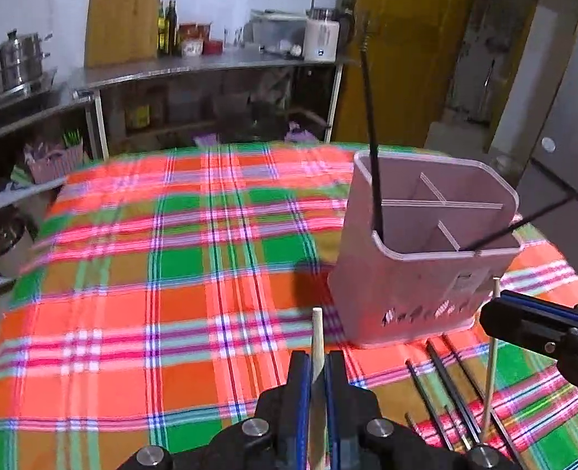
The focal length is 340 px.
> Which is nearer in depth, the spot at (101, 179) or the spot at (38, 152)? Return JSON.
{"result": "spot at (101, 179)"}
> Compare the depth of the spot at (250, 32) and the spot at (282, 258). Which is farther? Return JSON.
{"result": "spot at (250, 32)"}
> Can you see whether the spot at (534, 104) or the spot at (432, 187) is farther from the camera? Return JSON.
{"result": "spot at (534, 104)"}
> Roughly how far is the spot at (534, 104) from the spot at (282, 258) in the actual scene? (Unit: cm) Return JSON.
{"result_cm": 306}
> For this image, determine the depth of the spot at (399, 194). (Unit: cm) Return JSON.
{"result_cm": 30}
